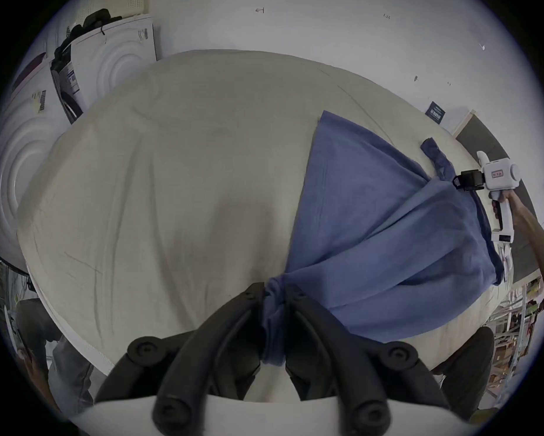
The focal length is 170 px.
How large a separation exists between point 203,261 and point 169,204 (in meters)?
0.06

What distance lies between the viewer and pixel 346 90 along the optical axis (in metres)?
0.35

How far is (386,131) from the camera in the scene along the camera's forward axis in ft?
0.85

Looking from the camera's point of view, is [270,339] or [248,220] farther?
[248,220]

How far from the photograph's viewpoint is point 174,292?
4.19 inches

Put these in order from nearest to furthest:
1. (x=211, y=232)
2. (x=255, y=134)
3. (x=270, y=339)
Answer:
(x=270, y=339)
(x=211, y=232)
(x=255, y=134)

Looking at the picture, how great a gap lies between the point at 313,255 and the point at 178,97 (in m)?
0.34

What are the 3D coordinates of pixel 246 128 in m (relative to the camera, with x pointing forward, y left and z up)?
(0.189, 0.033, 0.112)

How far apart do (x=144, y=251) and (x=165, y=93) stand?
32.8 cm

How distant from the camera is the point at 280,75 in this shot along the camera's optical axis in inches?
12.73

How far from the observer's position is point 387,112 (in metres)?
0.34

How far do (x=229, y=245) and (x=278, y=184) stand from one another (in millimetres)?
73

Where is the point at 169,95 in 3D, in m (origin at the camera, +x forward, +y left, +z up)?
(0.229, 0.203, 0.239)

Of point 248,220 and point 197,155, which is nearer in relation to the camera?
point 248,220

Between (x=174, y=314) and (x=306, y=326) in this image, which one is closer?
(x=306, y=326)

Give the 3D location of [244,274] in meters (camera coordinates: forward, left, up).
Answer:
(0.120, 0.020, -0.042)

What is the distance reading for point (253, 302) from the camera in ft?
0.28

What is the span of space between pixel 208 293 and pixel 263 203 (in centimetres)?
8.7

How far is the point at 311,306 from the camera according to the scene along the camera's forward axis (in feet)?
0.26

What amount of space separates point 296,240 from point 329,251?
32mm

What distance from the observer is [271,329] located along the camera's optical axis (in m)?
0.09

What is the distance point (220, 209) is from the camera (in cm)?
13.9

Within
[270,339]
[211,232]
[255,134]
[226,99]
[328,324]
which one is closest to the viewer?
[328,324]
